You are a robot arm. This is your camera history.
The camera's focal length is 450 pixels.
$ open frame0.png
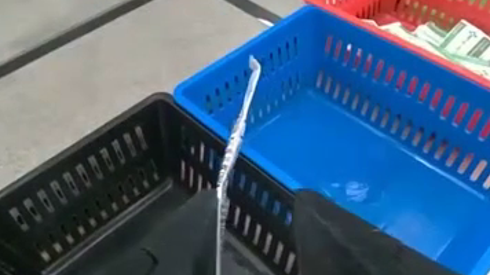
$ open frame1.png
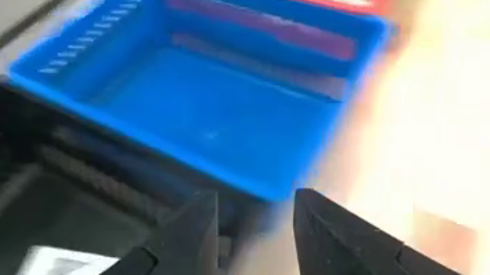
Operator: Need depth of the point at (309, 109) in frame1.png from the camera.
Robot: About 252 mm.
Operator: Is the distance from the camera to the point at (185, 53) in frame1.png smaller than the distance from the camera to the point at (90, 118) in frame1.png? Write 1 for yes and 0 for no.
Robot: 0
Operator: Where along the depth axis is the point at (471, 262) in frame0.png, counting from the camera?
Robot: It's roughly 167 mm from the lens.
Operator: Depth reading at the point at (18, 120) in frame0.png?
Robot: Looks like 1518 mm.
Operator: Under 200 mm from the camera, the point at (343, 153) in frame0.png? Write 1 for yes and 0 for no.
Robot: 0
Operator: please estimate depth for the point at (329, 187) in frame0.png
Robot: Maybe 247 mm.
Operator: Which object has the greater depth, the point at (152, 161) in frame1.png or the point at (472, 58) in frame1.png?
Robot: the point at (472, 58) in frame1.png
